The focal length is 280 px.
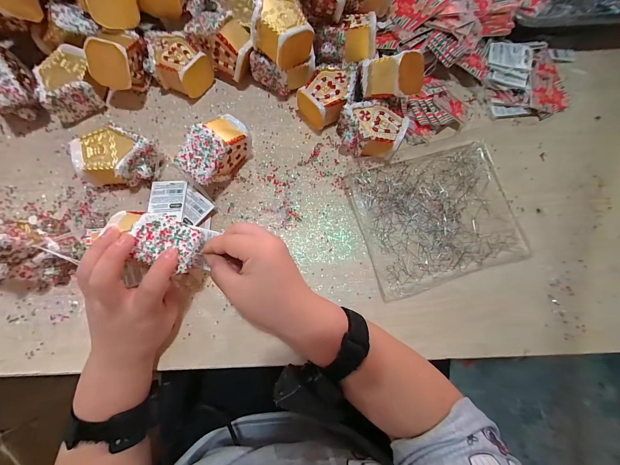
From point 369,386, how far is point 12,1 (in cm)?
55.1

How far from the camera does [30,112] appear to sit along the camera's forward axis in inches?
13.78

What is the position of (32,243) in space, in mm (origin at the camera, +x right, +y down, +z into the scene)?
(-276, 11, 275)

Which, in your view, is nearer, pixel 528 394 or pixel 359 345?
pixel 359 345

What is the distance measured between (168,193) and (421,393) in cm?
35.4

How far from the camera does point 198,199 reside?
0.340 meters

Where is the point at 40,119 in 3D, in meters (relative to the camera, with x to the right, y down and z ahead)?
(-0.351, -0.148, 0.361)

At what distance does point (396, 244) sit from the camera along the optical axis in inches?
13.95

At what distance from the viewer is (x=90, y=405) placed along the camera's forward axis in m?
0.265

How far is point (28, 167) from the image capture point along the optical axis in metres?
0.351

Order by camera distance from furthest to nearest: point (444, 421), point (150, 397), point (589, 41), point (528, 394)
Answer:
point (528, 394) > point (589, 41) > point (150, 397) > point (444, 421)

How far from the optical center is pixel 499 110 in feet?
1.317

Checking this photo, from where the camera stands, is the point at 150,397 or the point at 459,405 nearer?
the point at 459,405

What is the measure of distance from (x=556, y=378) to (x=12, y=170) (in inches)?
59.83

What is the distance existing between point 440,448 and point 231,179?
1.178 ft

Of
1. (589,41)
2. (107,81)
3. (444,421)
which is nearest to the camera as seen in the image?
(444,421)

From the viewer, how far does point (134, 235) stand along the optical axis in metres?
0.242

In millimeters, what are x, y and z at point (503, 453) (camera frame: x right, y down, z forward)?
(167, 191, 239)

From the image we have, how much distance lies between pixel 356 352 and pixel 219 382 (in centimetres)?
25.1

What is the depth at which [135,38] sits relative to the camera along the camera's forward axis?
0.339 metres

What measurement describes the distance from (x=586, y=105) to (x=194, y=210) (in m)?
0.677

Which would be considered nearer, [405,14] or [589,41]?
[405,14]

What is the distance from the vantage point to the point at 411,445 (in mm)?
260
